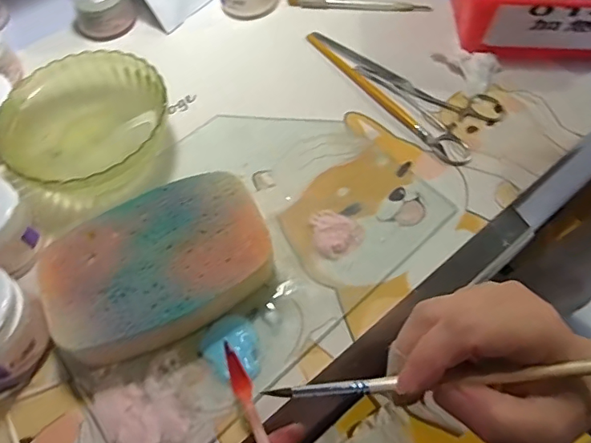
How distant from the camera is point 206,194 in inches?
12.65

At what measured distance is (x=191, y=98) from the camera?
1.342ft

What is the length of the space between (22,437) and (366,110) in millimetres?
319

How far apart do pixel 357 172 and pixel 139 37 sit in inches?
9.96

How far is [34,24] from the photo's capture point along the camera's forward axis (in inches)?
21.59

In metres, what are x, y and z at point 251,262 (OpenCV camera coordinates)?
(-0.028, 0.023, 0.302)

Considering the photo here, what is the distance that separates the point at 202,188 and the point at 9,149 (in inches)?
6.05

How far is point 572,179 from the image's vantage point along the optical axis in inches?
14.86

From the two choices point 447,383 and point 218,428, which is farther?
point 218,428

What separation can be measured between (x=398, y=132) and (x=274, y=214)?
119 millimetres

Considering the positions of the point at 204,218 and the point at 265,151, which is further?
the point at 265,151

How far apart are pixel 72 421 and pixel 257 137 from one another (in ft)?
0.740

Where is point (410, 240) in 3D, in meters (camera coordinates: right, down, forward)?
(0.075, 0.011, 0.342)

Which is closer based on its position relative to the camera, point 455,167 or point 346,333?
point 346,333

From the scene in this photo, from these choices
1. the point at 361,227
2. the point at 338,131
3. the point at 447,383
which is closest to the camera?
the point at 447,383

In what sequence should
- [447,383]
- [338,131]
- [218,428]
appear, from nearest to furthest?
1. [447,383]
2. [218,428]
3. [338,131]

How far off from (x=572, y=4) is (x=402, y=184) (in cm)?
18.6

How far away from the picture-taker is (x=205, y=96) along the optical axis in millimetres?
412

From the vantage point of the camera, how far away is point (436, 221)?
34.9 cm

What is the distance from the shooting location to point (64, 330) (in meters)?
0.277

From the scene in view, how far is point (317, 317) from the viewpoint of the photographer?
31.9cm

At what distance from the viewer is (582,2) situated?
0.364m

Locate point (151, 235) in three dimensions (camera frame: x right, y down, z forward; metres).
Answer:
(-0.091, 0.008, 0.307)
